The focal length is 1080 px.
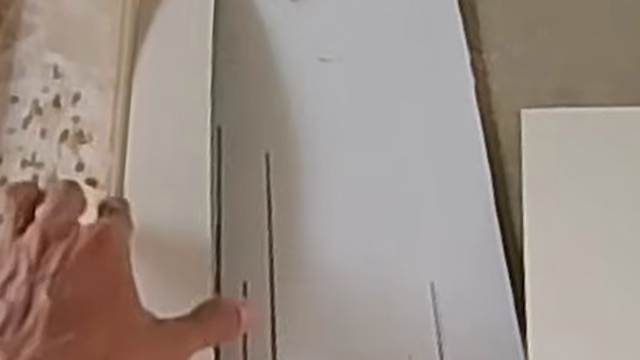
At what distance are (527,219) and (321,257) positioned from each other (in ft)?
0.39

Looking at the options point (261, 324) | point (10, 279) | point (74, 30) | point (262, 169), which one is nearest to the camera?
point (10, 279)

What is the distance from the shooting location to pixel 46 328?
18.73 inches

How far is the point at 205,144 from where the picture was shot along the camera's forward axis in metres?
0.67

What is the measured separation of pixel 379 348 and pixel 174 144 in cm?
18.4

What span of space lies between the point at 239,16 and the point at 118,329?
0.30 m

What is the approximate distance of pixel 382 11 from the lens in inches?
29.03

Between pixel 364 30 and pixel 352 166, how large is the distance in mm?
113

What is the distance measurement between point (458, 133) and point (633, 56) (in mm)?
135

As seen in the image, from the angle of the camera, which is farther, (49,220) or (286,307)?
(286,307)

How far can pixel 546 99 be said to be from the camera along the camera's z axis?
684 mm

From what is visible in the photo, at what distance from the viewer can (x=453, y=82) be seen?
0.69 metres

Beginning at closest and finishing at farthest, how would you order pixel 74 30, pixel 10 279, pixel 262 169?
pixel 10 279 → pixel 262 169 → pixel 74 30

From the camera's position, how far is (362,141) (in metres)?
0.67

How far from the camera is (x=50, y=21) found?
750 mm

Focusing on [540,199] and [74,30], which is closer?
[540,199]

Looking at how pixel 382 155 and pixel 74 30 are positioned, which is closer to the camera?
pixel 382 155

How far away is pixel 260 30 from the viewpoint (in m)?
0.73

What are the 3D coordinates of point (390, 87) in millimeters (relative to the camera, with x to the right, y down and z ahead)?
(46, -59, 696)

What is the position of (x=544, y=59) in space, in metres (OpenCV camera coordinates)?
(0.146, -0.079, 0.698)

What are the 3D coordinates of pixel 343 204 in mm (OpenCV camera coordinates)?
(14, 14, 645)

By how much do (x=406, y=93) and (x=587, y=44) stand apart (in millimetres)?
126

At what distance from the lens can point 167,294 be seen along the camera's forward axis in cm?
60.0
